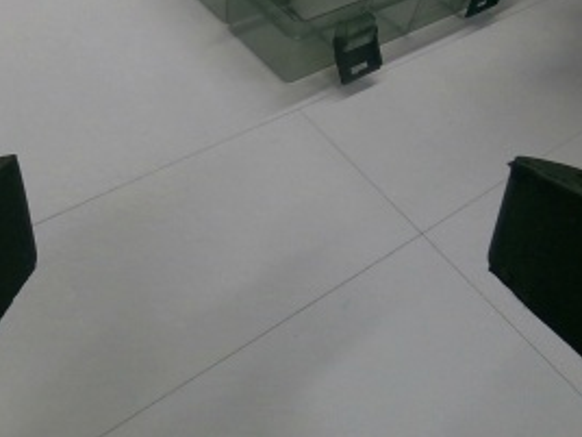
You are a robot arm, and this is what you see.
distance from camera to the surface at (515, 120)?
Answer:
around 27.5 cm
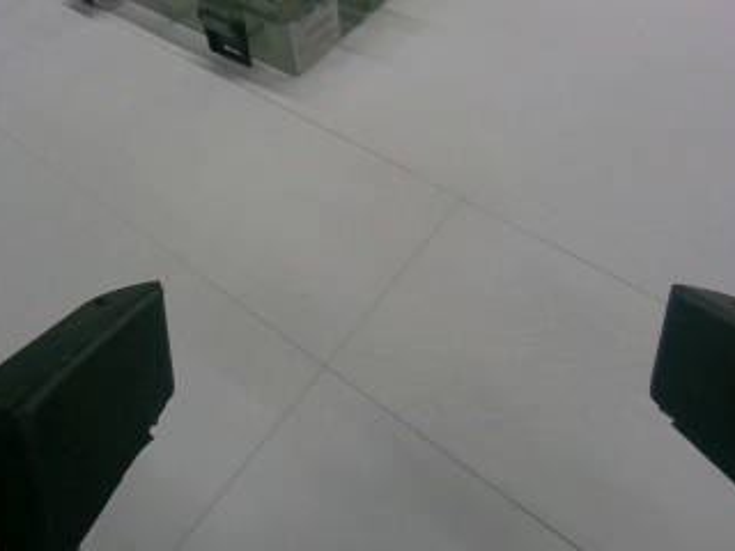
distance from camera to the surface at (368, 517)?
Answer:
around 15.6 cm
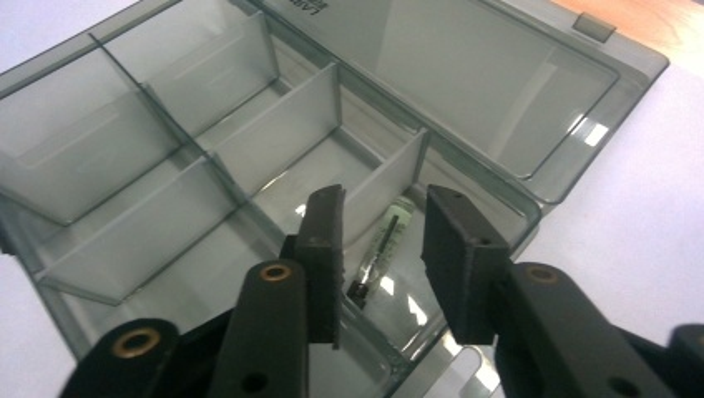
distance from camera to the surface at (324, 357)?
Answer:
around 13.5 cm
